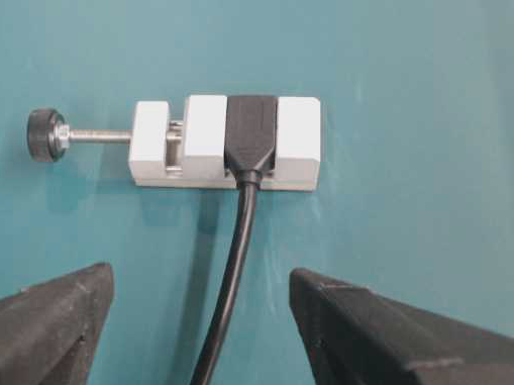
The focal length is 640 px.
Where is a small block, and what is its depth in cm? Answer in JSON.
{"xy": [205, 111], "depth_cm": 21.9}
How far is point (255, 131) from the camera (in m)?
0.212
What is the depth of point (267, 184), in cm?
22.5
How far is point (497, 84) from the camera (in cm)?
24.1
